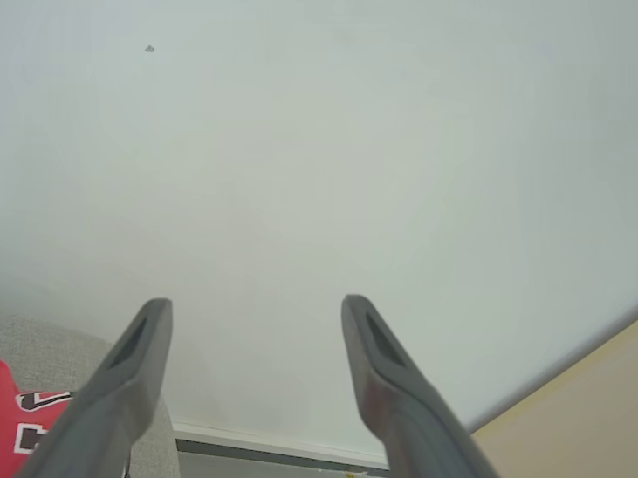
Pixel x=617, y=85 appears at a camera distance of 52 cm.
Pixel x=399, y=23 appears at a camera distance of 41 cm.
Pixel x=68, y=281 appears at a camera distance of 43 cm.
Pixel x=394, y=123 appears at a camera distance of 46 cm.
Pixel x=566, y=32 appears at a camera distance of 47 cm.
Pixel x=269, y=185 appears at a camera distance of 46 cm.
